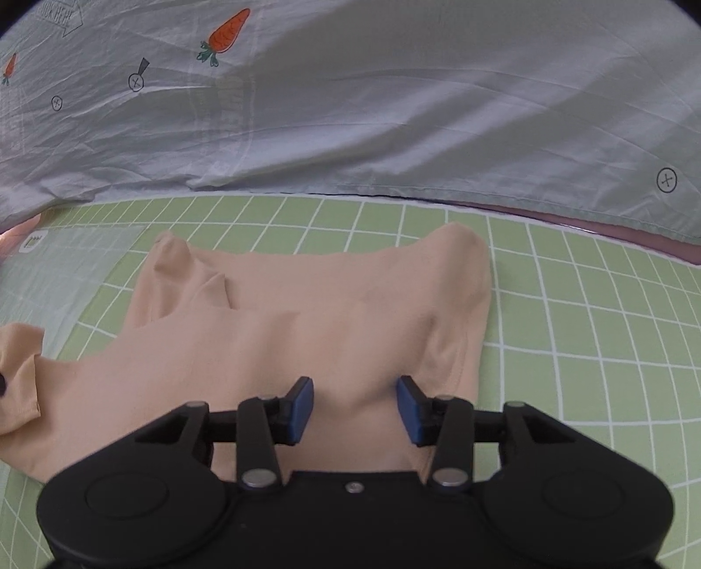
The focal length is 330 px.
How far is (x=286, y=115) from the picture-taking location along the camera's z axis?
271 mm

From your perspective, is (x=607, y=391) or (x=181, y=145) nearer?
(x=607, y=391)

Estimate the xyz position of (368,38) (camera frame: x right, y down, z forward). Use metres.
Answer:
(0.008, -0.217, 0.202)

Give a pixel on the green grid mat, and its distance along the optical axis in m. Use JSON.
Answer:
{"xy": [592, 328], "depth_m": 0.188}

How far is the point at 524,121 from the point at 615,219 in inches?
5.33

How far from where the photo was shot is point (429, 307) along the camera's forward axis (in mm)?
171

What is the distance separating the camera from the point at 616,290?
0.209 m

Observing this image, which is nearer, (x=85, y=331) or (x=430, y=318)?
(x=430, y=318)

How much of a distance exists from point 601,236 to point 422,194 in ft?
0.617

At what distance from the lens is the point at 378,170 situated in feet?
0.919

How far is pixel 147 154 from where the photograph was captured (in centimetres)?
32.4

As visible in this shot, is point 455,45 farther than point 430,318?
Yes

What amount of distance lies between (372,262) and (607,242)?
23.6cm

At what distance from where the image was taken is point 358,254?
242mm

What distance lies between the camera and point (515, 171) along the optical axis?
0.250 metres

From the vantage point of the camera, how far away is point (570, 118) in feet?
0.661

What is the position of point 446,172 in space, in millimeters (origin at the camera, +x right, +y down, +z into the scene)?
(79, -117, 268)

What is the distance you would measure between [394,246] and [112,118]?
0.401m
